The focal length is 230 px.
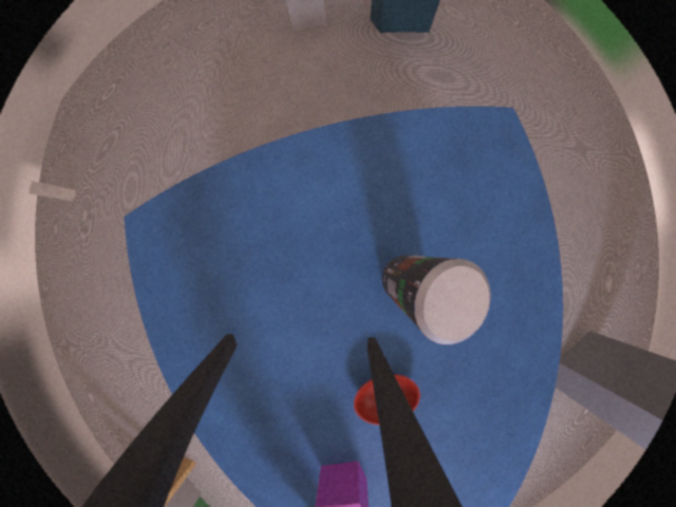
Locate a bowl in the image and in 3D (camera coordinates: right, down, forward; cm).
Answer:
(368, 402), at (3.9, 19.3, 24.8)

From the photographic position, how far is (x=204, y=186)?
0.852ft

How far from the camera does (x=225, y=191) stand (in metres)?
0.258

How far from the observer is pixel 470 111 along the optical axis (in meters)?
0.244

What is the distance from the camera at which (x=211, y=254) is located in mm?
260

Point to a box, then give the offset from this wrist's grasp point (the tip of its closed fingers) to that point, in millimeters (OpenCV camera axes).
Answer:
(342, 486), offset (27, 292, 98)

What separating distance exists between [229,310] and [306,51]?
140.3cm

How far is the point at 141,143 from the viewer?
979mm

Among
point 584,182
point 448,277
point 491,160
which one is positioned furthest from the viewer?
point 584,182

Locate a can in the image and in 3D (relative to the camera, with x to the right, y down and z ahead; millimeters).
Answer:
(438,295), at (56, 23, 117)

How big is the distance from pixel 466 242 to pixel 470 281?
15.6 cm

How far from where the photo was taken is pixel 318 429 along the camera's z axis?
0.257m

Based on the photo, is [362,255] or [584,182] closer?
[362,255]

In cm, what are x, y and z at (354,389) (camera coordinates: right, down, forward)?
(2.1, 17.3, 25.4)

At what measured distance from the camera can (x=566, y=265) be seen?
2.883 feet

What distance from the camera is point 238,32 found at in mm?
947

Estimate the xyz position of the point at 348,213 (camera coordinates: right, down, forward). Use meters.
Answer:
(0.011, -0.044, 0.252)

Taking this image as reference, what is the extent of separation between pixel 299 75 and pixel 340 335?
4.123 ft

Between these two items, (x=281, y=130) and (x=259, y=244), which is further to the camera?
(x=281, y=130)

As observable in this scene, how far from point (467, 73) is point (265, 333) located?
1.584m
